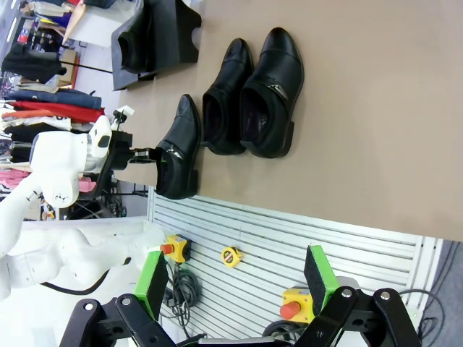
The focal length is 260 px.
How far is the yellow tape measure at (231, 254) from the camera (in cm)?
78.0
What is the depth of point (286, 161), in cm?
50.5
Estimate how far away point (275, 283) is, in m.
0.674
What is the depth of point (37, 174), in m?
0.473
